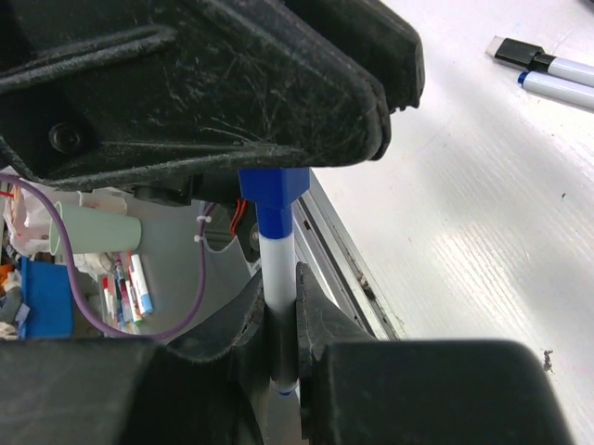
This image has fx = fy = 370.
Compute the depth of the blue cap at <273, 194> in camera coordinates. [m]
Roughly 0.090 m from the viewpoint.
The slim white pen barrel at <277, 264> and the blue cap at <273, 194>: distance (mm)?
Roughly 21 mm in a straight line.
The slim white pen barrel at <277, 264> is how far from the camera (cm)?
The depth is 10.0 cm.
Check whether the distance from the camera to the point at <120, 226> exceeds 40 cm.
Yes
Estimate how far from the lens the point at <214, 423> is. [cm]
It's about 5.1 cm away.
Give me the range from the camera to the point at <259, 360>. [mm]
About 72 mm.
